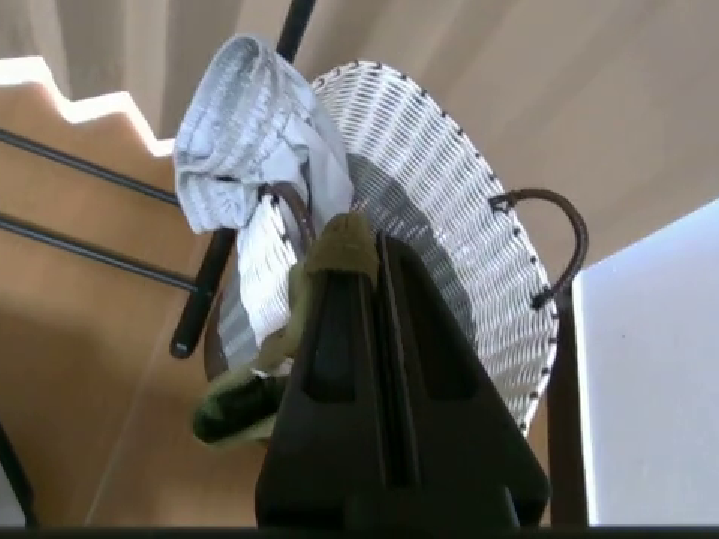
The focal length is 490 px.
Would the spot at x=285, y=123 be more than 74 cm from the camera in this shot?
No.

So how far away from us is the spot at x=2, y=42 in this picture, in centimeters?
85.9 cm.

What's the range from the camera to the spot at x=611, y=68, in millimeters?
735 mm.

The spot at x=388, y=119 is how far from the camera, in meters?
0.704 m.

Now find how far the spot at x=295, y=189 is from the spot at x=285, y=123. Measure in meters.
0.055 m.

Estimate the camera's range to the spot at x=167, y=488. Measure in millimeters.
725 mm.

